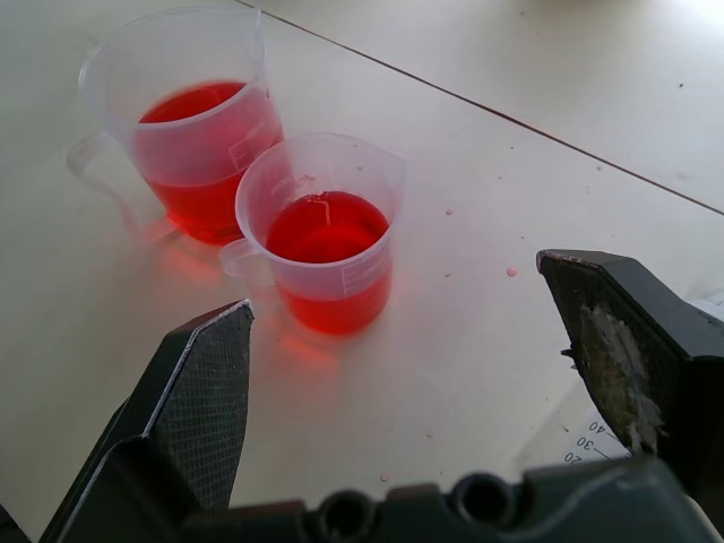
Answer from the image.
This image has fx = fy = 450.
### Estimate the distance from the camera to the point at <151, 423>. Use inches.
2.4 in.

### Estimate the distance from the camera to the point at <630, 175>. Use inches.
12.5 in.

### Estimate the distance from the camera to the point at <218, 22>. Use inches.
9.5 in.

